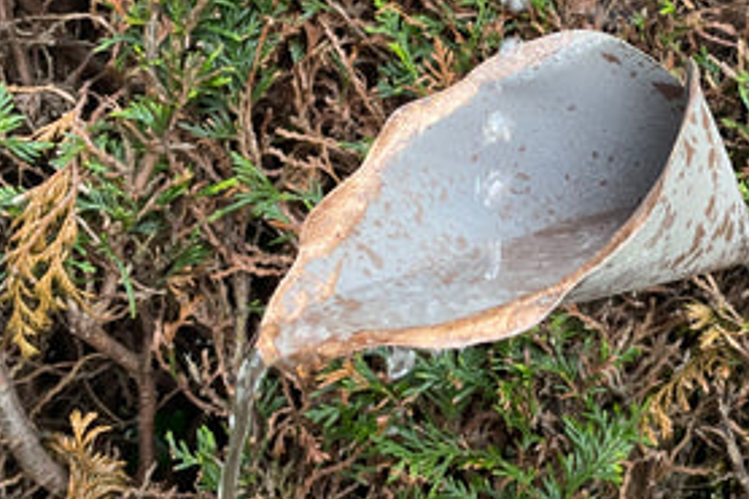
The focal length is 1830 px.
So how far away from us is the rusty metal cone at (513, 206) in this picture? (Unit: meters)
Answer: Maybe 0.777 meters.
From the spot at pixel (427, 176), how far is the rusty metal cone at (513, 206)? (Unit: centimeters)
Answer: roughly 4.4 centimeters
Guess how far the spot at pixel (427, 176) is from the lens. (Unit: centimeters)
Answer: Somewhere near 75.2 centimeters.
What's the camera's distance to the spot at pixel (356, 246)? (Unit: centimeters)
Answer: 71.8 centimeters from the camera.
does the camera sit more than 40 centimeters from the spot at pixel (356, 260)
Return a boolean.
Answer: true
